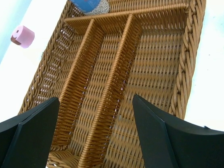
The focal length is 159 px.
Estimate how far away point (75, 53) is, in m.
0.378
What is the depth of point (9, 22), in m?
0.675
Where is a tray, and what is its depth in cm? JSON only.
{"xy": [195, 41], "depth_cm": 18.9}
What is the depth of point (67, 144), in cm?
29.4
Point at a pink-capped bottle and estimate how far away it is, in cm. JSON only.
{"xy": [23, 36], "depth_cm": 36.1}
